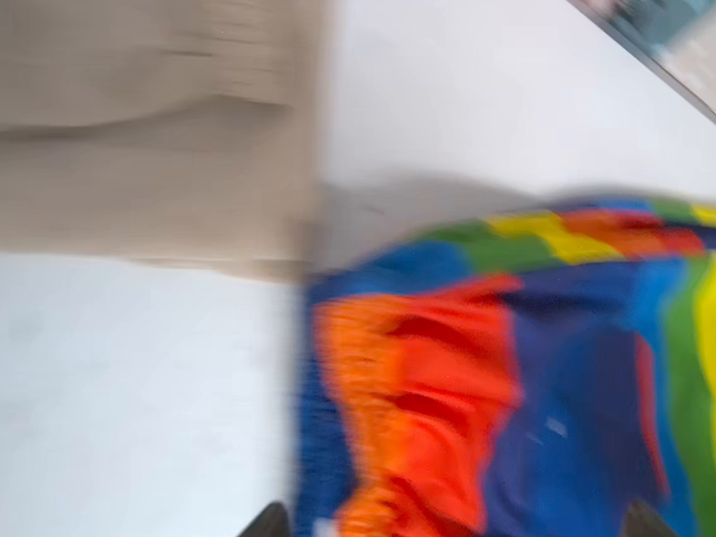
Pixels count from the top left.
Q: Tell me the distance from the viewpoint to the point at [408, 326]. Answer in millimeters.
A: 221 mm
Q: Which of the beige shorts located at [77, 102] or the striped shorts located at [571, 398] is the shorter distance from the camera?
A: The beige shorts
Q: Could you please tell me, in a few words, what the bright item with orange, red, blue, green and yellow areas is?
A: A colourful piece of clothing
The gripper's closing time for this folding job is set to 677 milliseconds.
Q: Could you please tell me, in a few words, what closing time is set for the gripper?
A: 677 milliseconds
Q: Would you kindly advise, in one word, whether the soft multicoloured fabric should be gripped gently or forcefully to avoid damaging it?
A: Gently
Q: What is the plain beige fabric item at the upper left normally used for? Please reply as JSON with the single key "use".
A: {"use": "wearing"}
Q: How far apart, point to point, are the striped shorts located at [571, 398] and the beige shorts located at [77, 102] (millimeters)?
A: 301 mm
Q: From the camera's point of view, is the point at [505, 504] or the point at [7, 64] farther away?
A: The point at [505, 504]
